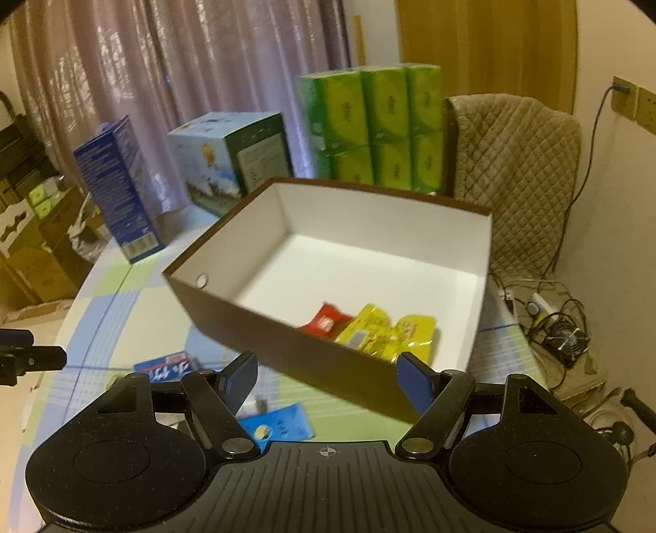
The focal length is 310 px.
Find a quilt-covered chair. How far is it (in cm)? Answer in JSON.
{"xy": [517, 172], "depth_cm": 60.6}
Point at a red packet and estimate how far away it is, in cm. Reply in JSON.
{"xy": [326, 322], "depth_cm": 36.5}
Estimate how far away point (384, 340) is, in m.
0.346
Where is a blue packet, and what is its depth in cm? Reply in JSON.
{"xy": [279, 422], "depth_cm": 30.5}
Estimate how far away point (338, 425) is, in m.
0.299
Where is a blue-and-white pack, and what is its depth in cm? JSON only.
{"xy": [164, 371], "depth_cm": 32.4}
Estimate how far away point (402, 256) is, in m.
0.462
